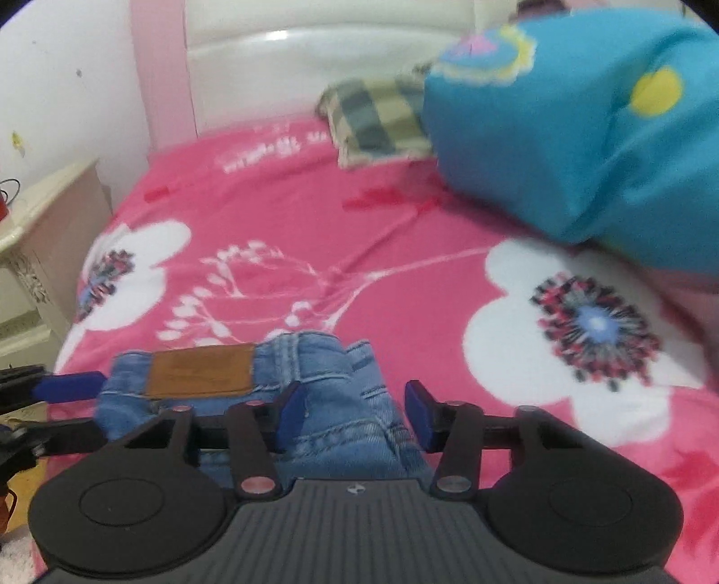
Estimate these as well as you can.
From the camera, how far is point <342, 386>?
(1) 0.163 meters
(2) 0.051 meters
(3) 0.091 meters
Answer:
(1) 0.163 meters
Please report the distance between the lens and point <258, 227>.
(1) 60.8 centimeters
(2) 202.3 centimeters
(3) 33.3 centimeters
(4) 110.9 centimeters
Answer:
(3) 33.3 centimeters
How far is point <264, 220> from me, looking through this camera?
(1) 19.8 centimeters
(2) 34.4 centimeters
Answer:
(2) 34.4 centimeters
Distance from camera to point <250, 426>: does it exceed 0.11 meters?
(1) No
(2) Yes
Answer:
(1) No
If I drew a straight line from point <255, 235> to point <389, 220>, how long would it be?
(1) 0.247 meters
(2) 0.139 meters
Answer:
(2) 0.139 meters
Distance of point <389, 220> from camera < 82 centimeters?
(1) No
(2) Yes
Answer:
(2) Yes
